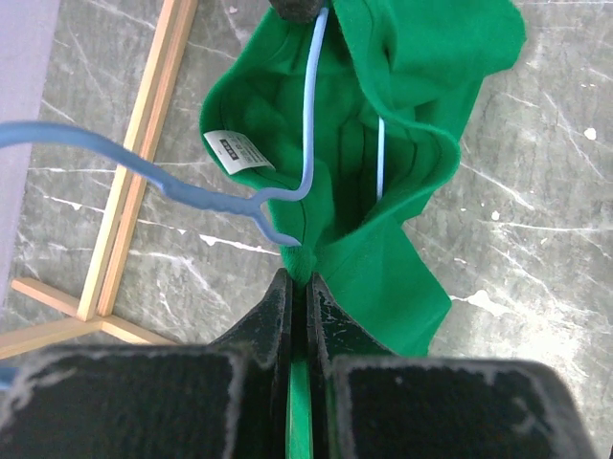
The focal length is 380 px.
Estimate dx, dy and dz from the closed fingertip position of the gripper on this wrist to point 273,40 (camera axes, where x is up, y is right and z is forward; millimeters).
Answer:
(103, -15, 14)

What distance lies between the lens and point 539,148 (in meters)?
0.341

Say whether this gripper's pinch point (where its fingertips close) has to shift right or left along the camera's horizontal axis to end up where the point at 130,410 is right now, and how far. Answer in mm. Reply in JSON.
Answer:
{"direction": "left", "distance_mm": 16}

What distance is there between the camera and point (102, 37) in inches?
18.44

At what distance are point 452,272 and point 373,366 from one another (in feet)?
1.157

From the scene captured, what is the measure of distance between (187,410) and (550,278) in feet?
1.262

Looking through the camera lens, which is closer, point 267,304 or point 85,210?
point 267,304

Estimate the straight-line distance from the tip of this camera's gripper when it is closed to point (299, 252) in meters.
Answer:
0.020

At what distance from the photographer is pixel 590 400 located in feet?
1.075

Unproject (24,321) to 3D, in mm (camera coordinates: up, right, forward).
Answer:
(-119, -373, 492)

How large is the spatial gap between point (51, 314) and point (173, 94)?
12.72 inches

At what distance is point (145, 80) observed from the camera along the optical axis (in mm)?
401

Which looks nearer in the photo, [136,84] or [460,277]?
[460,277]

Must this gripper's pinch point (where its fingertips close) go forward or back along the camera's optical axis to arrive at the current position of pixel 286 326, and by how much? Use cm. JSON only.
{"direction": "back", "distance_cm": 5.6}

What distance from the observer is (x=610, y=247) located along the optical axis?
1.068ft

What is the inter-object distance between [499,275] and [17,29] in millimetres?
613

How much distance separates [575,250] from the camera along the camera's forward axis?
13.08 inches

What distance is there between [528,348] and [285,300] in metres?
0.324

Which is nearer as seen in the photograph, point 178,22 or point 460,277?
point 460,277

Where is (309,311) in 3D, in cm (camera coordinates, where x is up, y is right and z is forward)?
(-2.2, 0.1, 10.2)

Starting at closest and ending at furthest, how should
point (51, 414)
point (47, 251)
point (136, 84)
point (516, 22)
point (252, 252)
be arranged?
1. point (51, 414)
2. point (516, 22)
3. point (252, 252)
4. point (136, 84)
5. point (47, 251)

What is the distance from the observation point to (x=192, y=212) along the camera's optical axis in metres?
0.431

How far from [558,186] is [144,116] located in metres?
0.421

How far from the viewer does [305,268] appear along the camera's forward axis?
132 mm

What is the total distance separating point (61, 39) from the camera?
48.5 cm

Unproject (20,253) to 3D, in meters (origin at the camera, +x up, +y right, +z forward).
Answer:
(-0.029, -0.381, 0.496)

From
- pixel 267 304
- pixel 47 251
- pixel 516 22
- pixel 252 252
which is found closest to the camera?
pixel 267 304
